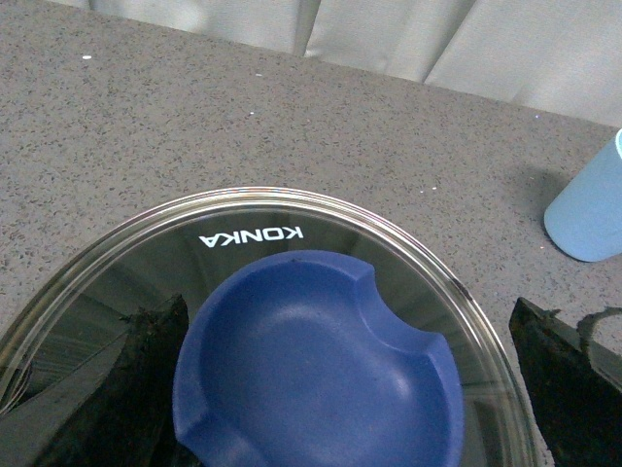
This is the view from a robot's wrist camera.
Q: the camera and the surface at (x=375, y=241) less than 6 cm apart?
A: no
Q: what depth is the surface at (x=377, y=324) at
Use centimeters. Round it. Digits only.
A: 9
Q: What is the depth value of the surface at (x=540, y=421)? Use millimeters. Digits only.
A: 89
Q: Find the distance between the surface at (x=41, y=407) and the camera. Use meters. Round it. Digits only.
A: 0.06
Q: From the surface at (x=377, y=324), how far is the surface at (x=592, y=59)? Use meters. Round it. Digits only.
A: 0.42
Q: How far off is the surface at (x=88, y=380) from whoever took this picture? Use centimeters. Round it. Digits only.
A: 7
